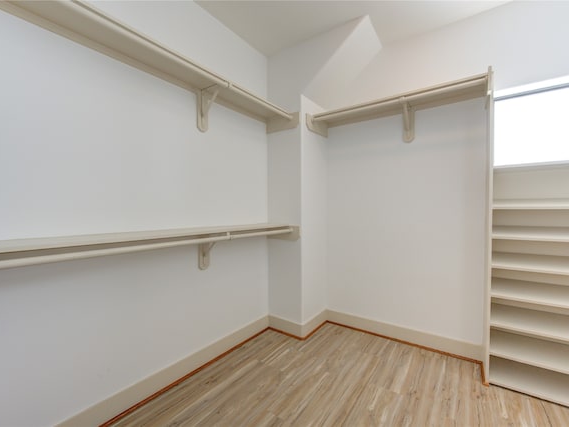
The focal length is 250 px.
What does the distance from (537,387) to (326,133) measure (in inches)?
95.4

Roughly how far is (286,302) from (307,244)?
576 mm

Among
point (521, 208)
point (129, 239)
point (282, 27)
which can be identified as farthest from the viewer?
point (282, 27)

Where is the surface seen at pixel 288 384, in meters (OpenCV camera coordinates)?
(0.03, 1.13, 1.63)

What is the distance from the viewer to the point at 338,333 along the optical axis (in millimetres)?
2267

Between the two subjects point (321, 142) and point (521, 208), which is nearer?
point (521, 208)

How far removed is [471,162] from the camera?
5.83 ft

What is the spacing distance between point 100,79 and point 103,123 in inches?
8.9

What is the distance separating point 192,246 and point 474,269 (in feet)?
6.84

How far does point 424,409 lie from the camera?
1.38m

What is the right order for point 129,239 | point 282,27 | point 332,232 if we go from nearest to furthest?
point 129,239, point 282,27, point 332,232

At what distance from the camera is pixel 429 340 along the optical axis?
195 cm

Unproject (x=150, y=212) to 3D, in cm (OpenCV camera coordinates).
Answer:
(-81, -1, 155)

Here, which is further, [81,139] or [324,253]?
[324,253]

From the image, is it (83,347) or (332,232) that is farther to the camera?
(332,232)

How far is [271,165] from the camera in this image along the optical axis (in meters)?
2.35

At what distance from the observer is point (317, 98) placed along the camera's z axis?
233 cm

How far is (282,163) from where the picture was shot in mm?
2283

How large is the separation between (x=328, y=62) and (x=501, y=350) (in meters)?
2.44

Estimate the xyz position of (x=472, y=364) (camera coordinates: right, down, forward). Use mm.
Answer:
(1384, 1107, 1739)

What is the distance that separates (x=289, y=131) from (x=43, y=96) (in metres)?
1.56

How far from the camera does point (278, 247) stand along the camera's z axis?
7.64 ft

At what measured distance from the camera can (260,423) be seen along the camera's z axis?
135 cm
